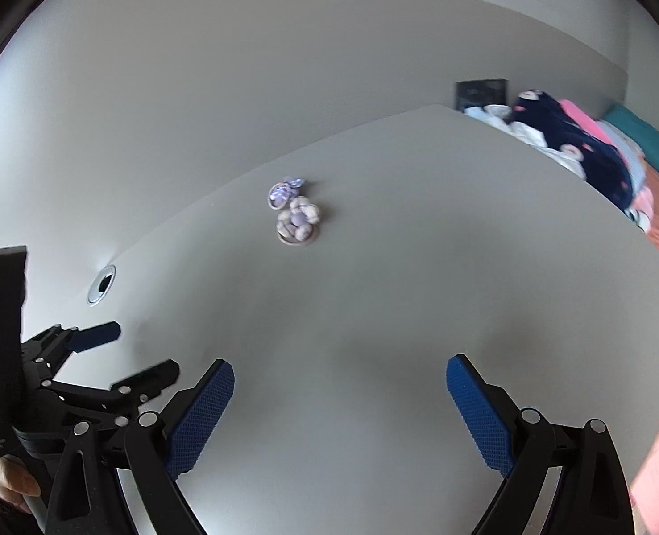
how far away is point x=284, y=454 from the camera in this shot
Maybe 0.126m.
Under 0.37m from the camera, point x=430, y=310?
Yes.
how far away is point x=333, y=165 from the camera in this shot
It's 0.293m away.
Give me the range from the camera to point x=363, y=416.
0.133m from the camera.
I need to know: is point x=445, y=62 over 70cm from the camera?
No.
